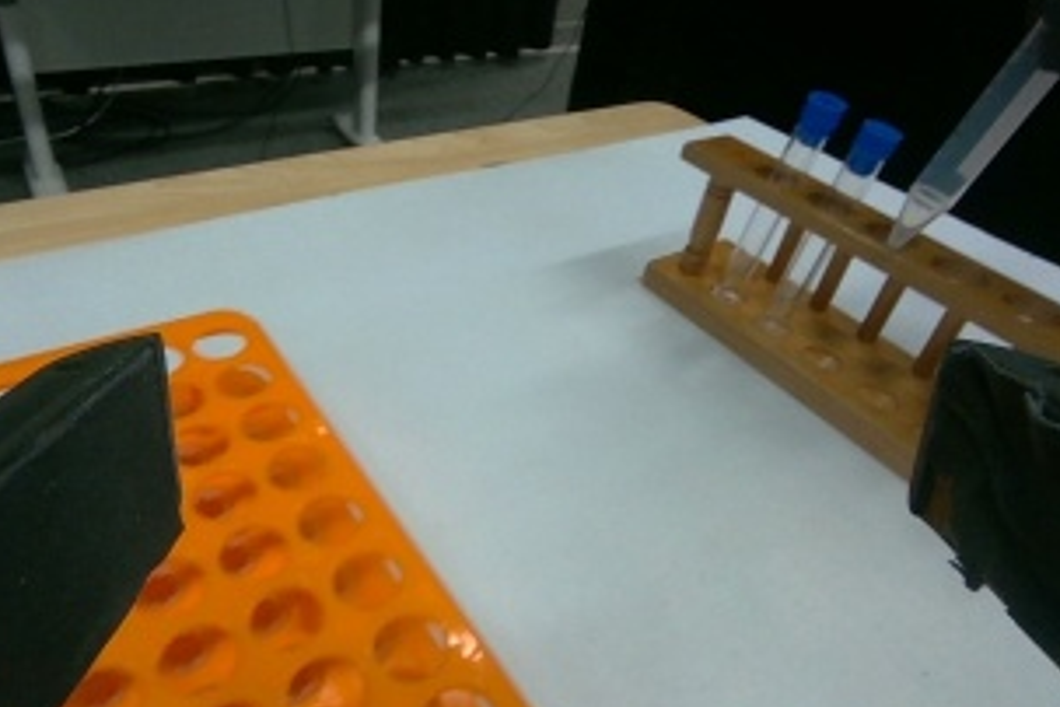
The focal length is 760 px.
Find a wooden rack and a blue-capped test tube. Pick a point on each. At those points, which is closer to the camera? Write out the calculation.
Wooden rack: at (830, 358), depth: about 36.9 cm
Blue-capped test tube: at (823, 106), depth: about 32.7 cm
Comparison: 32.7 < 36.9
Closer to the camera: blue-capped test tube
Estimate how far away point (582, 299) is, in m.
0.409
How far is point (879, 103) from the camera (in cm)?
105.5
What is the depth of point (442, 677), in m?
0.183
